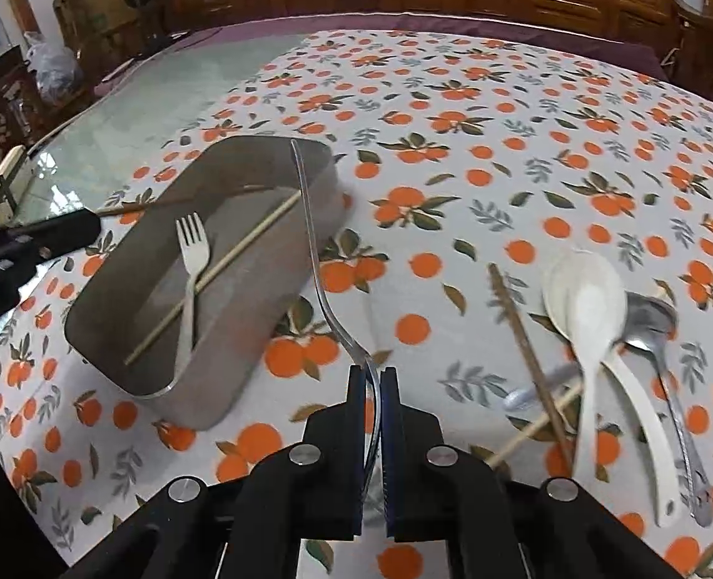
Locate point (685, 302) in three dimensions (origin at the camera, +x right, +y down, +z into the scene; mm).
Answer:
(233, 10, 199)

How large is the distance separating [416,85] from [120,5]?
1795mm

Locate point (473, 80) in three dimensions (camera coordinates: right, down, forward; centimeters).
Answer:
(14.2, -25.9, 41.2)

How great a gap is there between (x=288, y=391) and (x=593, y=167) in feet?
1.032

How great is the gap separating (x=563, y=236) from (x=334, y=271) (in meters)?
0.167

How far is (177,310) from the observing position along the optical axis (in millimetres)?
260

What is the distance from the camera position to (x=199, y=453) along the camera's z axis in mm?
198

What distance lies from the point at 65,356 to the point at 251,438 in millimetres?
196

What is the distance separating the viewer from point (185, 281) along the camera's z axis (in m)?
0.277

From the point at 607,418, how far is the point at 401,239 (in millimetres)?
180

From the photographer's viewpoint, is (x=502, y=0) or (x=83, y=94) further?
(x=83, y=94)

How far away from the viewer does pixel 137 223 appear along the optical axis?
248 mm

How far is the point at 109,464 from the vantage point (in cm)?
19.7

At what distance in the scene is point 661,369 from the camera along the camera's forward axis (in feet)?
0.566

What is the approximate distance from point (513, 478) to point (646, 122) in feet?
1.411

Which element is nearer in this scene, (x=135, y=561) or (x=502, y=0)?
(x=135, y=561)

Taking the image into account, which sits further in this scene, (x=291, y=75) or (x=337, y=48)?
(x=337, y=48)

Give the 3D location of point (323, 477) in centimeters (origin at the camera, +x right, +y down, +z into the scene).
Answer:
(-0.7, 4.1, 7.7)

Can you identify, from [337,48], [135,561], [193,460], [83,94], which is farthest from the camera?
[83,94]

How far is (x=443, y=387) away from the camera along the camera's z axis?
0.664 feet

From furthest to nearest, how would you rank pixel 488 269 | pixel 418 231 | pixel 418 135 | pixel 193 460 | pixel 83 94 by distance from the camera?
pixel 83 94 > pixel 418 135 > pixel 418 231 > pixel 488 269 > pixel 193 460

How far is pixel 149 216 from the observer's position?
257 mm

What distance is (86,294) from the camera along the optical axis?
0.219m
